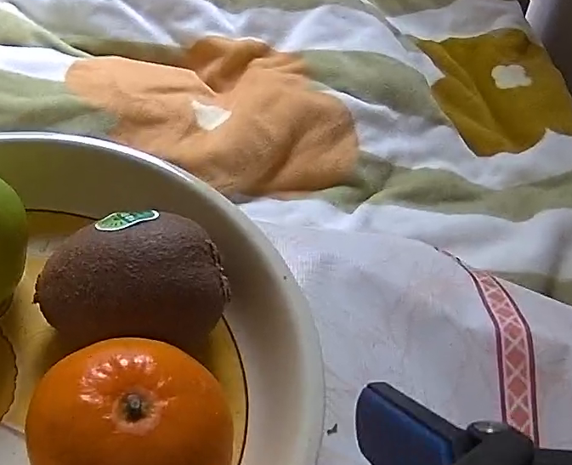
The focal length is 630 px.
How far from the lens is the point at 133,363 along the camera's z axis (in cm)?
16.5

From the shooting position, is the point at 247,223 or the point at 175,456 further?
the point at 247,223

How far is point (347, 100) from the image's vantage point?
0.619 meters

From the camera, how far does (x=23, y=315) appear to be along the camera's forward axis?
215 mm

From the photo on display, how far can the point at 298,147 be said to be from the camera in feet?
1.908

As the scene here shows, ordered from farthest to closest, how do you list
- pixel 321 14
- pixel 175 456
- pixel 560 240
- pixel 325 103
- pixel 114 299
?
pixel 321 14 → pixel 325 103 → pixel 560 240 → pixel 114 299 → pixel 175 456

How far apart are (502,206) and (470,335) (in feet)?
1.129

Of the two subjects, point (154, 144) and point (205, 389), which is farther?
point (154, 144)

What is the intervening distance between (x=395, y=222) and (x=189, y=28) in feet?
1.023

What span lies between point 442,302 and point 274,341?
0.300 feet

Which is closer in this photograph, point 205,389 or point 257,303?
point 205,389

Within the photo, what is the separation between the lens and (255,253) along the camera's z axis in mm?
221

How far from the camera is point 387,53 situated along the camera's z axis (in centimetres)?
67.4

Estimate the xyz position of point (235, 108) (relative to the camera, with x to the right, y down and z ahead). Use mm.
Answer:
(-46, -118, 595)

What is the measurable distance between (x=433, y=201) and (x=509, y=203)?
76mm

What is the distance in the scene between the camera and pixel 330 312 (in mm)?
254

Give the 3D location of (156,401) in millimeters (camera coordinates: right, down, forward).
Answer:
(-32, 44, 158)

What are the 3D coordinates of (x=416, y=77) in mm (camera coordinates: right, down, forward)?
(145, -164, 664)

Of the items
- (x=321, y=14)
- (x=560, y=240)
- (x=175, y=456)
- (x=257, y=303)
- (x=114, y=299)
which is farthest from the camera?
(x=321, y=14)

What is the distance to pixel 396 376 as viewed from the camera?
9.51 inches

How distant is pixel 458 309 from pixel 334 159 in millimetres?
333

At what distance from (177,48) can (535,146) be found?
15.48 inches

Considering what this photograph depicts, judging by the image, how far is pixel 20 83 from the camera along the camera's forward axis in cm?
55.3
